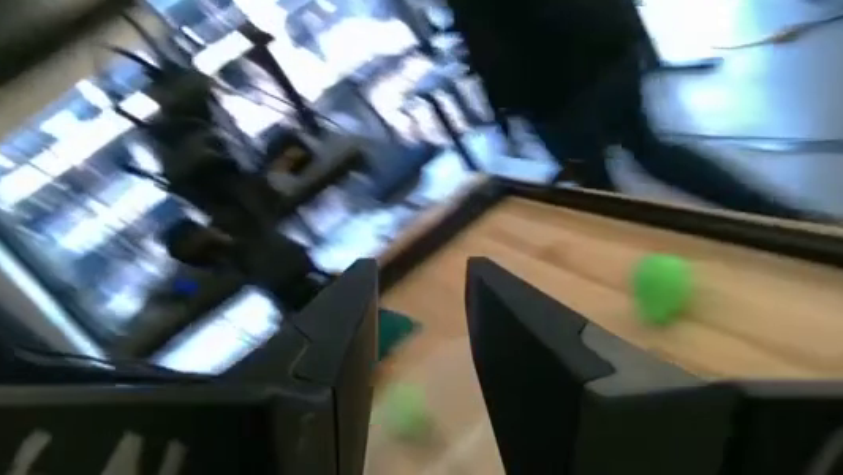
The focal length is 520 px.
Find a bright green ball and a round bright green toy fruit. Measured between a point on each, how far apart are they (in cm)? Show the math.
Bright green ball: at (405, 404), depth ≈ 52.0 cm
Round bright green toy fruit: at (661, 277), depth ≈ 43.6 cm
Offset across the image ≈ 25.7 cm
Depth offset = 52.0 - 43.6 = 8.4 cm
Total distance = √(offset across the image² + depth offset²) = √(25.7² + 8.4²) = 27.0 cm
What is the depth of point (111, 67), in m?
3.20
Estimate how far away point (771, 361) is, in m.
0.36
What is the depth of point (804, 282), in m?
0.40
